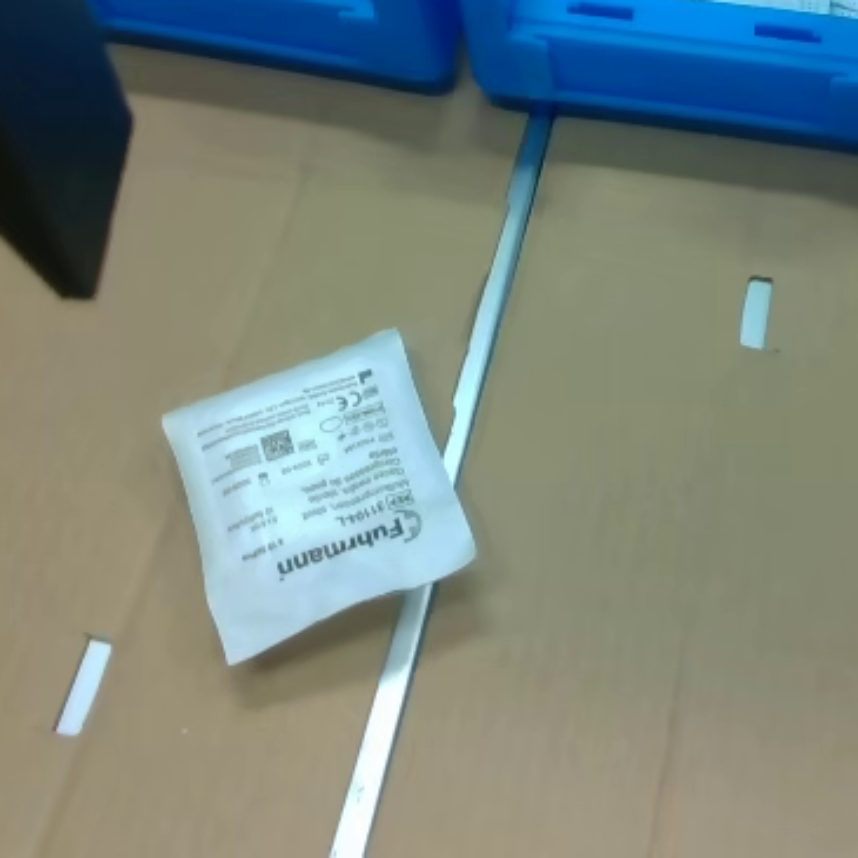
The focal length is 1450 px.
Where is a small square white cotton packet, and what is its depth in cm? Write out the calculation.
Pixel: (318, 494)
Endpoints: (198, 541), (437, 449)
Span in pixels = sqrt((437 - 198)^2 + (541 - 449)^2) = 256 px
True span: about 7.1 cm
Distance from the camera = focal length * true span / span in pixels = 1450 * 7.1 / 256 = 40.2 cm
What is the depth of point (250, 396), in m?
0.430
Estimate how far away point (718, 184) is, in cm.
49.9
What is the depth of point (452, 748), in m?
0.399
